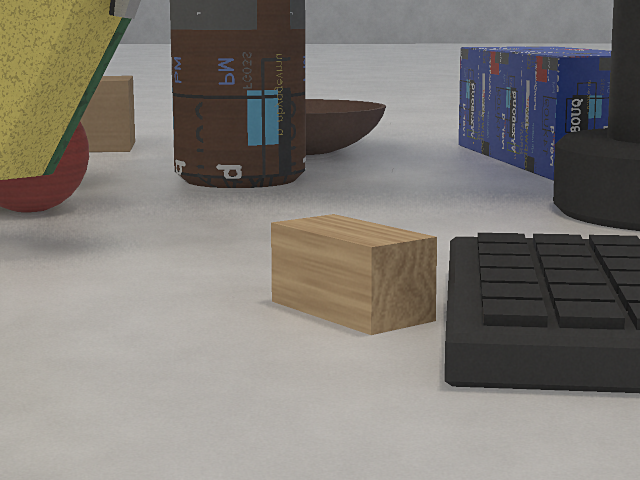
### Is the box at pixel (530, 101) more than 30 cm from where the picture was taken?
Yes.

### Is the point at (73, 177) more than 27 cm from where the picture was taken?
Yes.

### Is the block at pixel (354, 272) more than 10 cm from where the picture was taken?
Yes.

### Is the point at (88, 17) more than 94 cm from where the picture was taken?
No.

